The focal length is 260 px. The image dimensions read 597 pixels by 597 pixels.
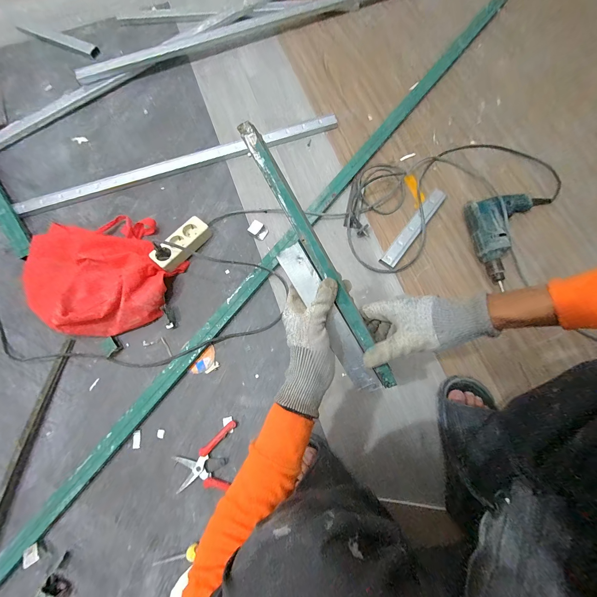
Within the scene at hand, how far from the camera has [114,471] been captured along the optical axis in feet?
1.903

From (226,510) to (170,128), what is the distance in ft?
3.191

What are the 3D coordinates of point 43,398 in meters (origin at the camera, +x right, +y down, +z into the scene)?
(-0.594, 0.233, 0.615)

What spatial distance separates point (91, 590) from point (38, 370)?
0.482 meters

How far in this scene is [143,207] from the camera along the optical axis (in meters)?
0.743

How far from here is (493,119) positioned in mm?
792

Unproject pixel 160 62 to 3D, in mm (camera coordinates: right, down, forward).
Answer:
(-464, -792, 887)

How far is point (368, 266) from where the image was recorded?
2.232 ft

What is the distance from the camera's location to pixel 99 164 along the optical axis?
2.596ft

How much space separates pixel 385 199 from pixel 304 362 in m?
0.584

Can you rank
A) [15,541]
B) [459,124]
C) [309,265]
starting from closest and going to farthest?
[309,265] < [15,541] < [459,124]

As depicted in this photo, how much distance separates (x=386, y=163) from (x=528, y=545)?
806 mm

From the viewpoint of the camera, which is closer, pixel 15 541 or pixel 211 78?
pixel 15 541

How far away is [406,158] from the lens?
2.524 ft

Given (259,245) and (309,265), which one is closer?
(309,265)

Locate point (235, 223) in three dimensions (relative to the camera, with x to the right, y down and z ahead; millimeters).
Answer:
(-174, -205, 725)

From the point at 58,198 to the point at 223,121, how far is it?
0.519 m

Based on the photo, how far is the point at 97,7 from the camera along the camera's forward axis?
39.25 inches

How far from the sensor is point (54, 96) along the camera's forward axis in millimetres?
864

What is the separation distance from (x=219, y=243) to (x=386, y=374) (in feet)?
1.758

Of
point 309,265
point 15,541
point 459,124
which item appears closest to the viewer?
point 309,265

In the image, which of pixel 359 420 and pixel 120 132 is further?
pixel 120 132

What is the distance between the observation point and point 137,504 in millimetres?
567
